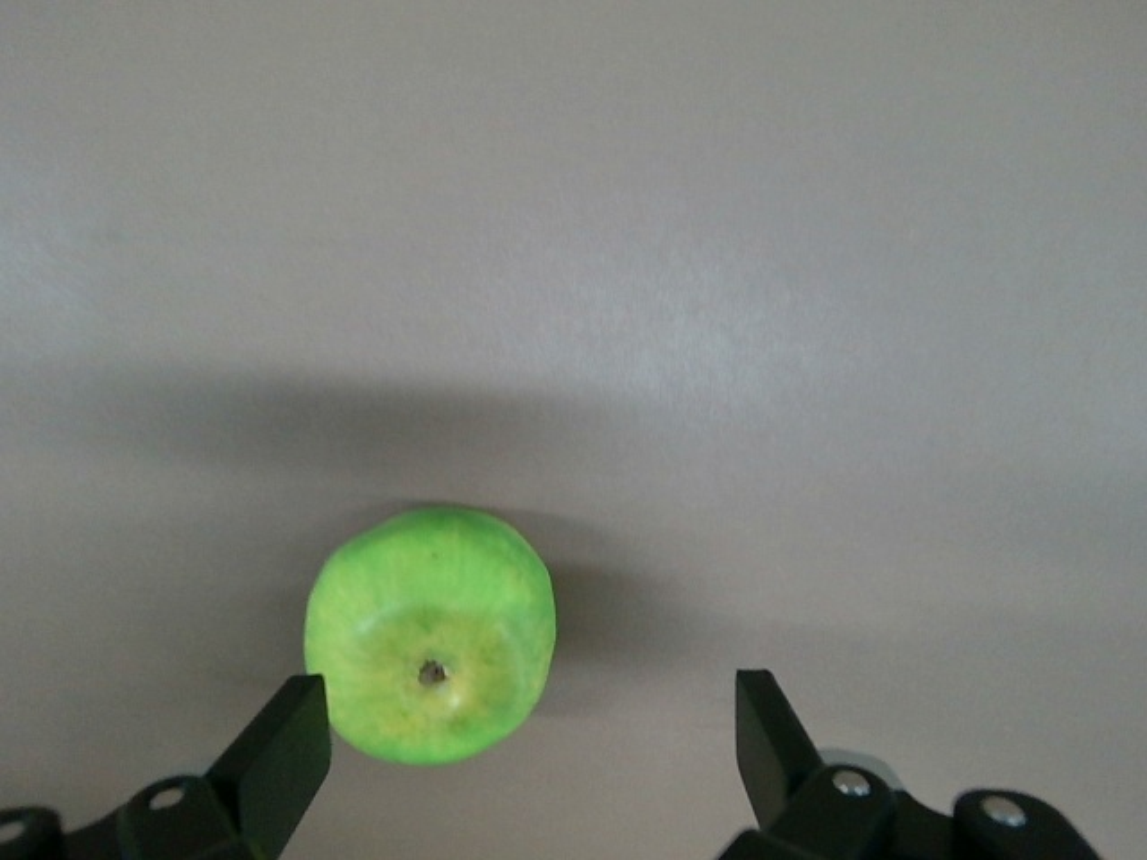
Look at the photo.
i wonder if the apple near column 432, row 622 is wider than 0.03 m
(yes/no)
Yes.
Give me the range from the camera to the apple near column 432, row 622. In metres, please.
0.195 m.
